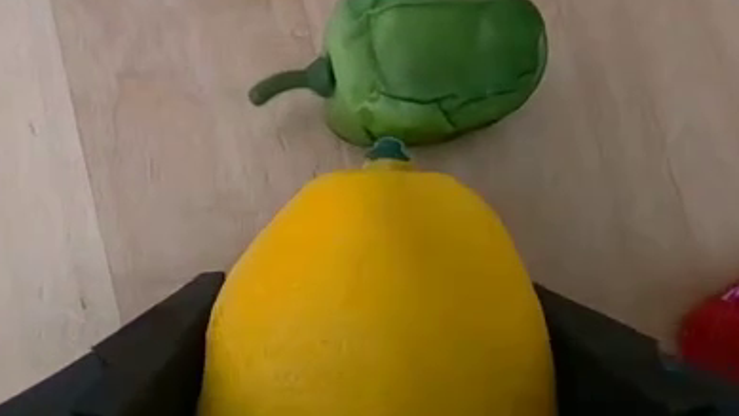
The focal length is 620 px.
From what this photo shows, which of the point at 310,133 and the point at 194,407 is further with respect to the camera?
the point at 310,133

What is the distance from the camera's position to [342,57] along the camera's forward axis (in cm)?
9.2

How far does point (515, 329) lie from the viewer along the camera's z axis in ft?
0.251

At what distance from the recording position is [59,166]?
0.109 meters

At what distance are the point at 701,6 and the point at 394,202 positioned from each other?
0.261 feet

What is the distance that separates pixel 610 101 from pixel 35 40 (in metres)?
0.108

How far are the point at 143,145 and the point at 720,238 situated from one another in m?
0.106

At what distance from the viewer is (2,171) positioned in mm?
108

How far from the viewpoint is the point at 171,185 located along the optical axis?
110mm

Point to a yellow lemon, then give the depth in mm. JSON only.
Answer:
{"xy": [371, 350], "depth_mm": 70}

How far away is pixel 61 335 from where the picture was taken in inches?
4.20

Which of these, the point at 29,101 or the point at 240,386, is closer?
the point at 240,386

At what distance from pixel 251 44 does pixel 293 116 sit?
16mm

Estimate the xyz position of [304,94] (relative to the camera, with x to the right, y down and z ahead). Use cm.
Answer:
(-1.2, -2.1, 11.4)

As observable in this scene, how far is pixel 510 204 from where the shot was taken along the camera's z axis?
0.115 m

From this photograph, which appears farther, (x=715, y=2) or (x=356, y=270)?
(x=715, y=2)

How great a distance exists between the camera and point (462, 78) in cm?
9.3

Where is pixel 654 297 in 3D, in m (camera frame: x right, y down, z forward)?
(0.050, 0.016, 0.115)
